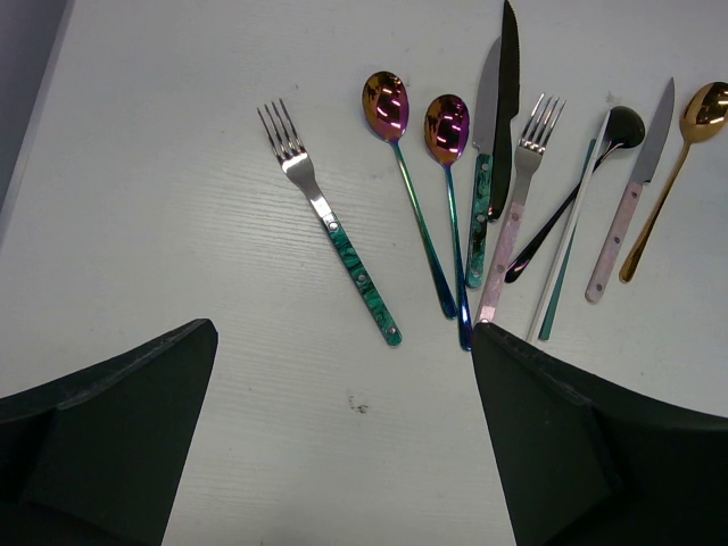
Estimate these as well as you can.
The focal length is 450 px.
State whether the pink-handled knife @ (637, 183) appears left or right of the gripper.
A: right
B: left

A: right

How far ahead, along the approach direction, is the gold spoon @ (705, 108) from the gripper fingers?
A: 11.2in
B: 19.8in

A: 11.2in

In this image, is the pink-handled fork @ (523, 171) less than 21in from the tips of the fingers?
A: Yes
B: No

A: Yes

How far ahead of your fingertips is the pink-handled knife @ (637, 183), counting only the way the gripper faces?
A: 5.0in
B: 9.1in

B: 9.1in

How much do the fingers need to go left or right to get in line with the black knife @ (503, 102)?
A: right: 5.1in
B: left: 5.1in

A: right: 5.1in

What is the depth gap between the gripper fingertips and the green-handled fork @ (331, 228), along the approach direction only?
A: 6.6in
B: 3.9in

A: 6.6in

Please say distance from gripper finger tip until the black spoon @ (625, 124).
A: 9.7in
B: 21.6in
C: 14.5in

C: 14.5in

If the hand keeps moving straight where it points, how far until the fingertips are level with the black knife @ (503, 102)?
A: 3.0in
B: 11.1in
C: 1.5in
D: 5.7in

B: 11.1in

